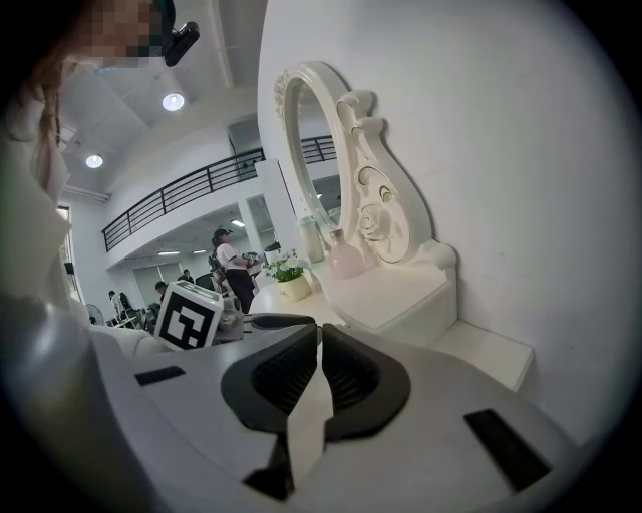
Depth to the spot at column 237, row 345, please.
A: 6.5 centimeters B: 3.5 centimeters
A: 6.5 centimeters
As seen in the photo, which lies farther from the camera: the spot at column 346, row 277 or the spot at column 450, row 201?
A: the spot at column 450, row 201 B: the spot at column 346, row 277
B: the spot at column 346, row 277
Where along the depth axis is the spot at column 306, row 259, counting from the camera?
A: 61.7 centimeters B: 42.0 centimeters
A: 61.7 centimeters
Estimate how far from the lens the spot at column 280, row 374 is.
A: 6.2 centimeters B: 3.4 centimeters C: 11.3 centimeters D: 1.9 centimeters
A: 6.2 centimeters
From the viewpoint of this shot, is the spot at column 287, row 126 under 100 centimeters away?
A: Yes B: No
A: Yes
Let me know the depth of the spot at column 423, row 130.
A: 30.0 centimeters B: 14.8 centimeters C: 60.8 centimeters D: 7.3 centimeters
B: 14.8 centimeters
